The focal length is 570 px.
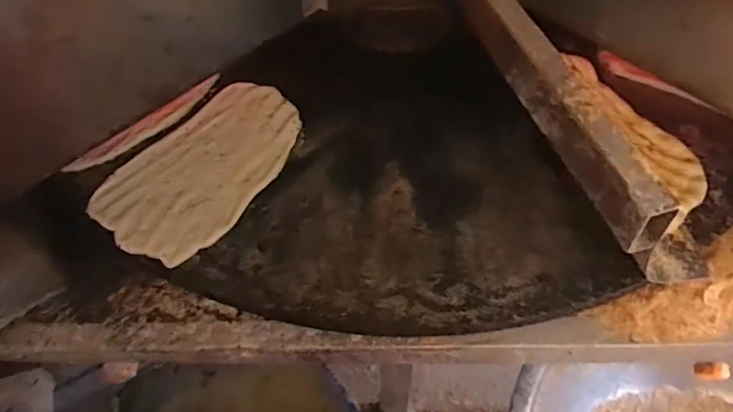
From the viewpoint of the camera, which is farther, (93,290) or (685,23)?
(93,290)

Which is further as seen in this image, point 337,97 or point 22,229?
point 337,97

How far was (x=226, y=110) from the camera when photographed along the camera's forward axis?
68.9 centimetres

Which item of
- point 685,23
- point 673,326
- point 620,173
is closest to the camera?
point 620,173

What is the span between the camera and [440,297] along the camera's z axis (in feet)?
1.900

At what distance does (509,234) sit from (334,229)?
0.191 meters

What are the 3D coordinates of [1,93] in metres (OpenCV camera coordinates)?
(-0.279, -0.086, 0.423)

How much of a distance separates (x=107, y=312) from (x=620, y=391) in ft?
2.508

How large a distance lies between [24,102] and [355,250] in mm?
337

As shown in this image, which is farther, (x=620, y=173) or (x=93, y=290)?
(x=93, y=290)

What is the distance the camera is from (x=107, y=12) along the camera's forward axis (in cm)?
50.5

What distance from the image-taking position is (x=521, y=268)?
60.3 cm

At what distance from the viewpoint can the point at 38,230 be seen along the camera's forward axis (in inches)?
22.86

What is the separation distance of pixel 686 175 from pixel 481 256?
252 mm

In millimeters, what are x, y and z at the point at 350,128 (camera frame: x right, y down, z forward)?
(-19, -95, 689)

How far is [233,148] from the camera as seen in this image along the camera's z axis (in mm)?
659

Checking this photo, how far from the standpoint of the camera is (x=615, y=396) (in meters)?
0.916

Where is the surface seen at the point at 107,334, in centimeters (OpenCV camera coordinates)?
(-29.0, 14.3, 63.5)

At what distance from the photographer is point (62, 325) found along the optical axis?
63.2cm

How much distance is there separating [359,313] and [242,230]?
0.155 metres

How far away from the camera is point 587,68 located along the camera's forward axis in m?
0.690

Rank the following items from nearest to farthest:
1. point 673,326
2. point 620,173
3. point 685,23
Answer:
point 620,173
point 685,23
point 673,326

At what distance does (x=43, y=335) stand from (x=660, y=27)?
730mm
